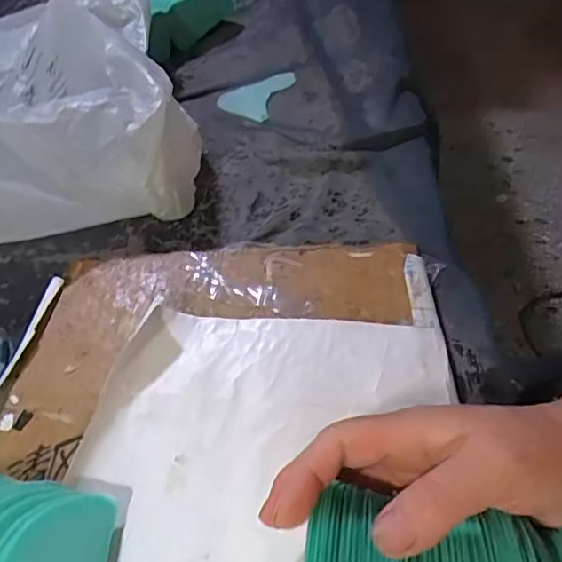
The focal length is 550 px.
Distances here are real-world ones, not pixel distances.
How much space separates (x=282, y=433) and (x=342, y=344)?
76 mm

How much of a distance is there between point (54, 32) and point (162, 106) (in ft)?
0.761

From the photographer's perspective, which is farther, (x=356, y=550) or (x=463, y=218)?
(x=463, y=218)

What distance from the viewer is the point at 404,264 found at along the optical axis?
0.423m

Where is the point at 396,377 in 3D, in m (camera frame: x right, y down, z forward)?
(0.075, 0.063, 0.360)

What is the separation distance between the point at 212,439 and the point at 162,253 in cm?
18.2

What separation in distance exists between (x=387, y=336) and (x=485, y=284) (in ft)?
3.367

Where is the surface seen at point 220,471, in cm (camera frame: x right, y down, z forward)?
(-3.6, 11.4, 33.2)

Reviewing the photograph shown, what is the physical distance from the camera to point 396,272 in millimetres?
420

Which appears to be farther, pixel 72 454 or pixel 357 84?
pixel 357 84

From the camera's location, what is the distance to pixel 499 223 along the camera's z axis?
1.437m

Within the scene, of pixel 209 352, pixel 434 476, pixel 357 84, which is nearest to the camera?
pixel 434 476

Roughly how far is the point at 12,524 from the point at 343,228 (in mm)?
322

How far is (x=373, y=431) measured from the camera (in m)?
0.258

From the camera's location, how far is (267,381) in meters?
0.365

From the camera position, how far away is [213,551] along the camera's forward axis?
0.303m

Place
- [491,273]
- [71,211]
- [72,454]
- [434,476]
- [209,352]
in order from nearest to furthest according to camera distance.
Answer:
[434,476] < [72,454] < [209,352] < [71,211] < [491,273]

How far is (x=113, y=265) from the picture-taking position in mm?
450

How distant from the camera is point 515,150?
5.402 feet

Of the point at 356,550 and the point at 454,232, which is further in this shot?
the point at 454,232

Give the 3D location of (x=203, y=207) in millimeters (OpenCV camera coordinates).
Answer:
(-72, -69, 519)

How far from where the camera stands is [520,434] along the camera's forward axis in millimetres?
241

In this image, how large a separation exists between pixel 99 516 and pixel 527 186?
1.503 metres
